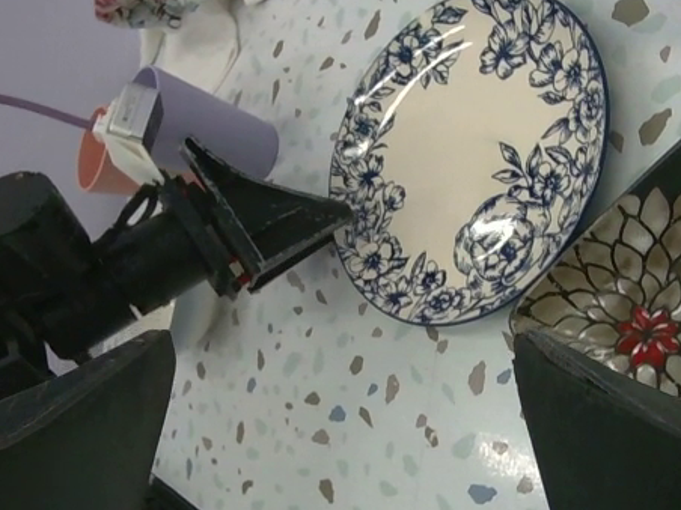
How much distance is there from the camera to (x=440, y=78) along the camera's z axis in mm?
408

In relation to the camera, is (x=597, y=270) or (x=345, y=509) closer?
(x=597, y=270)

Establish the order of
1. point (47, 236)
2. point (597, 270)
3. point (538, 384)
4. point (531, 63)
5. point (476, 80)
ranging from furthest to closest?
1. point (476, 80)
2. point (531, 63)
3. point (47, 236)
4. point (597, 270)
5. point (538, 384)

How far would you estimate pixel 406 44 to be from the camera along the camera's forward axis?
1.384 ft

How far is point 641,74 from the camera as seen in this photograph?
310mm

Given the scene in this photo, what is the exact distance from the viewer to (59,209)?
0.323 meters

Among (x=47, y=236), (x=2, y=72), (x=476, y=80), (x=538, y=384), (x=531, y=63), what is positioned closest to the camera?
(x=538, y=384)

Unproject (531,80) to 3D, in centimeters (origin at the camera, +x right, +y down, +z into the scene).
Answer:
(11.3, -10.4, 35.2)

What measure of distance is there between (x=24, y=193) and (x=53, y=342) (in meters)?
0.087

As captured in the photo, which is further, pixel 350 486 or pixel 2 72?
pixel 2 72

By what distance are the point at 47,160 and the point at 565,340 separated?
742 mm

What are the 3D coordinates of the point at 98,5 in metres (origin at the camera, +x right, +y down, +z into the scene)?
(-0.250, -0.259, 0.616)

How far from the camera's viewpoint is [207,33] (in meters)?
0.686

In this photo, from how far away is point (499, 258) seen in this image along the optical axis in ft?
1.142

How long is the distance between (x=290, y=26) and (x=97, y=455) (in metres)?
0.545

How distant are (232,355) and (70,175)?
42.9 centimetres

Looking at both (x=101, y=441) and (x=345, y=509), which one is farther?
(x=345, y=509)

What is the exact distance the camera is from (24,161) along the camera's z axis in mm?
789

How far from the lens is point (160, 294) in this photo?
0.364 meters

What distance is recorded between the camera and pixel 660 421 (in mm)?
83

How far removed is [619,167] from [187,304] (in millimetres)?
397

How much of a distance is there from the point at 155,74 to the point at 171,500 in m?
0.416

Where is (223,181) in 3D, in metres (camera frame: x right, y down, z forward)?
(-0.074, -0.047, 0.378)
